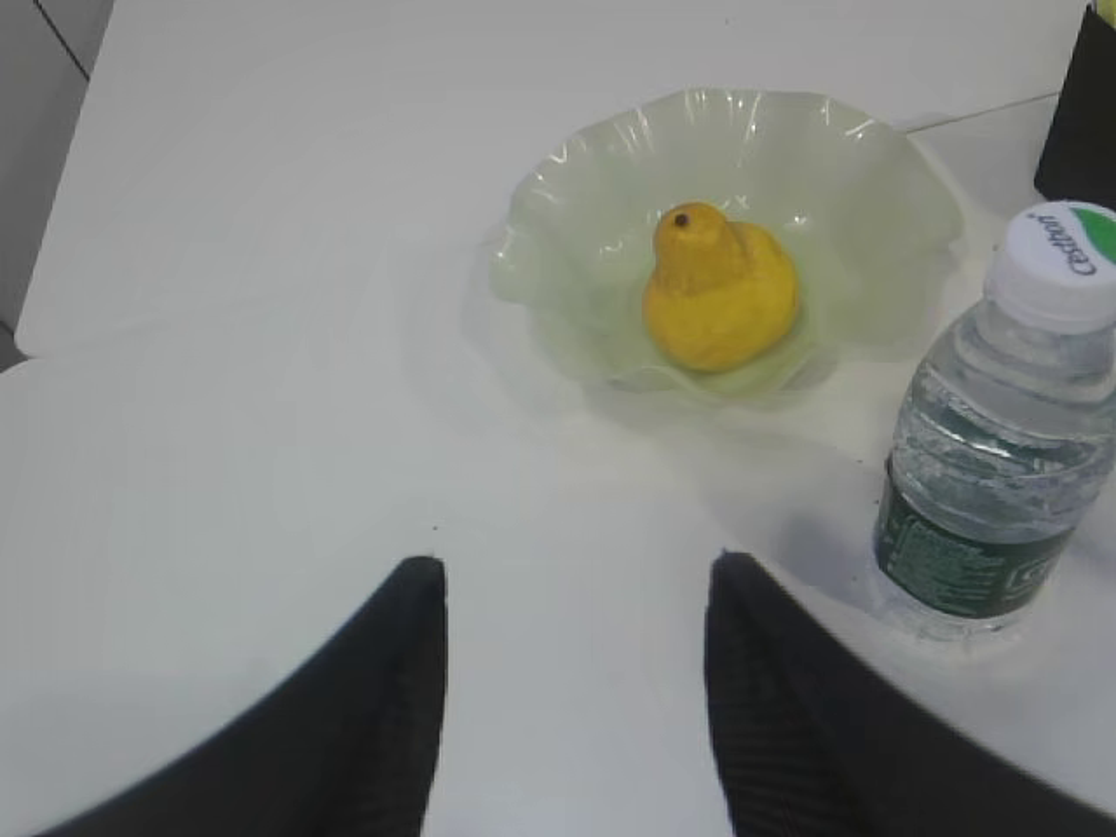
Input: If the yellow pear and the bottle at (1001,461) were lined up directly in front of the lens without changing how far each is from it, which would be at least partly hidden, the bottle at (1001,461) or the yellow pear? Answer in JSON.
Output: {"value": "the yellow pear"}
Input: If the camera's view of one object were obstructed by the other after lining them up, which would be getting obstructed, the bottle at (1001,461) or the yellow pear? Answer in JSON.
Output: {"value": "the yellow pear"}
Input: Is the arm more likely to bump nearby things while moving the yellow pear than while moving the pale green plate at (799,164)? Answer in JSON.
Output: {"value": "no"}
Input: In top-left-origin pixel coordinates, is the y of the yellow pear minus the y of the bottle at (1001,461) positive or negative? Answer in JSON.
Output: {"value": "negative"}
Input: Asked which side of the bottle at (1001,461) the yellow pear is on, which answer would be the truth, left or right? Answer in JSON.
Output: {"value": "left"}
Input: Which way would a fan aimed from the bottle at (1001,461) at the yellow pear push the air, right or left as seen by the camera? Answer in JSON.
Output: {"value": "left"}
